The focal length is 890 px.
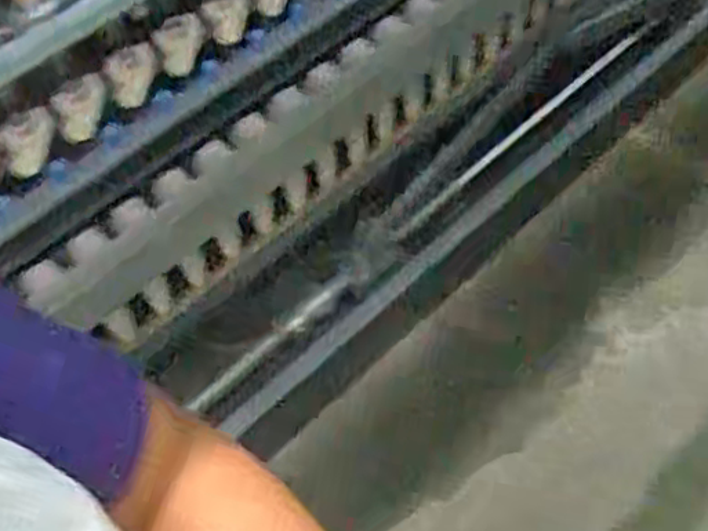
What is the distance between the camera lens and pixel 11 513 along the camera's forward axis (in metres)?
0.25

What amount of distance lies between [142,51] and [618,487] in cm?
99.4

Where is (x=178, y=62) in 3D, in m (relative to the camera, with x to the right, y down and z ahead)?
(-0.207, -0.241, 1.048)

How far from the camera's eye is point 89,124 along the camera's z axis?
101.5 cm

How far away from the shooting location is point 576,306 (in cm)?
156.4

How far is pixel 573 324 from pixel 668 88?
0.48 meters

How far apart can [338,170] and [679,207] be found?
0.66 metres

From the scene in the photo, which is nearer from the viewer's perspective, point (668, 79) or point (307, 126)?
point (307, 126)

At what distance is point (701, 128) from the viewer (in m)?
1.65

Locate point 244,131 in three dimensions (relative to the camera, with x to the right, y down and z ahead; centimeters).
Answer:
(-15.3, -19.0, 125.5)

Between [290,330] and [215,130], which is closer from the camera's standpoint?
[215,130]

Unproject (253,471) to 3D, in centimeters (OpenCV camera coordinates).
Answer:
(-4.5, 9.2, 40.8)

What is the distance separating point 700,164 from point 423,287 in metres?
0.57

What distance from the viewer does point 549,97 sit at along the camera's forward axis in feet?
5.39

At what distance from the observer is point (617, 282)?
155.6 cm

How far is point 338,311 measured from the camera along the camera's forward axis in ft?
5.03

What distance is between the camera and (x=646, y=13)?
155.4 cm

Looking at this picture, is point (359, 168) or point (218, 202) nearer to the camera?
point (218, 202)

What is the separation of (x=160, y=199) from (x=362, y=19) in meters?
0.40

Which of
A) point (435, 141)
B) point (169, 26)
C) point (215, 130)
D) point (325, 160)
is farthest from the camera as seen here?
point (435, 141)

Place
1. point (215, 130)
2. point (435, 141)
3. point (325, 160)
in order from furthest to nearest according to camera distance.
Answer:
point (435, 141) → point (325, 160) → point (215, 130)

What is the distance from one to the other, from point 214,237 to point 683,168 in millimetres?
899

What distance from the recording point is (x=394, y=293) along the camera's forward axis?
5.214 feet
